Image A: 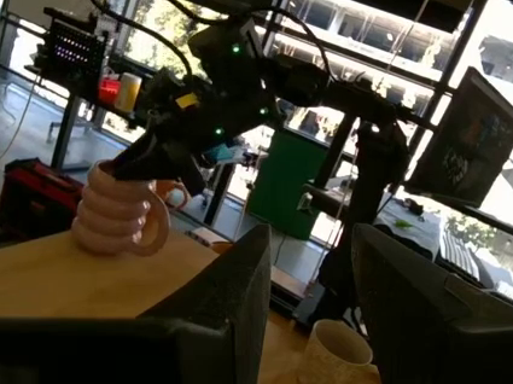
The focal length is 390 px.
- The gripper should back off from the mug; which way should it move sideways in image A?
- right
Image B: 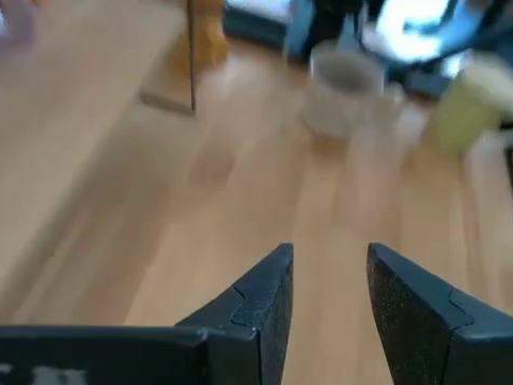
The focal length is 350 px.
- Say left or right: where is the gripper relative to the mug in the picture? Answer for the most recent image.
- left
